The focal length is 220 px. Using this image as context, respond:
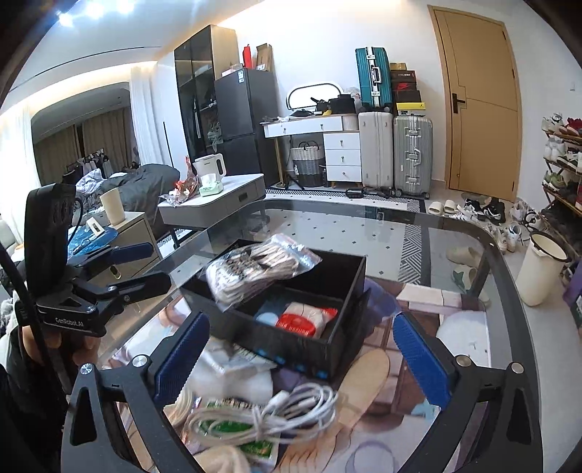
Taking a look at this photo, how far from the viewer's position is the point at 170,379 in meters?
0.062

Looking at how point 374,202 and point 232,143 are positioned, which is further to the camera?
point 232,143

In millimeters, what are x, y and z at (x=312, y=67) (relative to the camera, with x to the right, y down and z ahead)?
(115, -2055, 1854)

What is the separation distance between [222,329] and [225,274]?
0.202 ft

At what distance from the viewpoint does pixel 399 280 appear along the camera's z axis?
318 mm

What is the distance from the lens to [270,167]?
243.4 centimetres

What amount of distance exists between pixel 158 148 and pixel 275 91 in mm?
2167

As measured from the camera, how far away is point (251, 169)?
7.800 feet

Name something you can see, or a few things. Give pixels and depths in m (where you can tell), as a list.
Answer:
- coiled white cable [269,415]
- green-printed bag [259,448]
- red-and-white packet [306,320]: 0.224 m
- pale blue disc [267,318]
- black divided box [349,277]

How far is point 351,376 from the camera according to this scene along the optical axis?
19.5cm

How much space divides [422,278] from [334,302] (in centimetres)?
15.6

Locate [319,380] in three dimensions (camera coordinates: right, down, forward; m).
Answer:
(0.017, 0.124, 0.192)

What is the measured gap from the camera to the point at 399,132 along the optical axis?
1557 mm

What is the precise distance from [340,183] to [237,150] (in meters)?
1.250

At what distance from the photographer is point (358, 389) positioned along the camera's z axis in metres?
0.181

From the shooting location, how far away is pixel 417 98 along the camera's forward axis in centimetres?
140.5

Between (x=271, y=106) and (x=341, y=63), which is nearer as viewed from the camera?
(x=341, y=63)

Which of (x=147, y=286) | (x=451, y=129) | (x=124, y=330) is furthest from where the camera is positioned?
(x=451, y=129)
